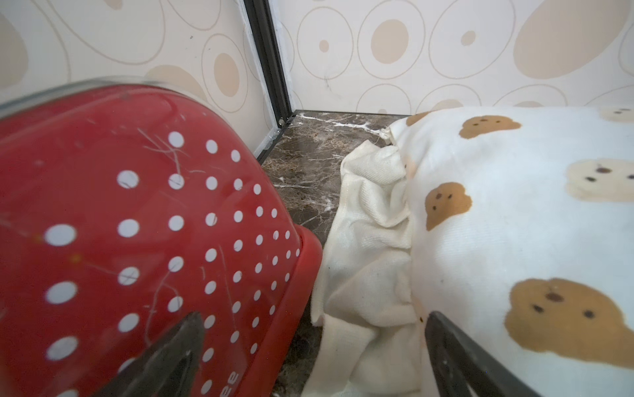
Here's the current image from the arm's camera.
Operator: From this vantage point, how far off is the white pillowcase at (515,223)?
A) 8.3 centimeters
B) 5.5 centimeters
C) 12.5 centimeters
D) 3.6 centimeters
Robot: C
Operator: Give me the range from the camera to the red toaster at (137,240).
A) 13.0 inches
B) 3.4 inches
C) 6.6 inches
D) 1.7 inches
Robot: B
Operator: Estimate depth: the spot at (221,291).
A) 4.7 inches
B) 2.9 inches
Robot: A
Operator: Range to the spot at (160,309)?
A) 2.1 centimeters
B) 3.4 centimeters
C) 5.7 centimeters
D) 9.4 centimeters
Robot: D
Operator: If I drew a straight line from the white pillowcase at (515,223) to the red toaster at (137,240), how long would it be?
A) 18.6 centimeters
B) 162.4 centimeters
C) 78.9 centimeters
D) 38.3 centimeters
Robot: A
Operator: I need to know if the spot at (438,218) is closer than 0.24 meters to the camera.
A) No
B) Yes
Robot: B
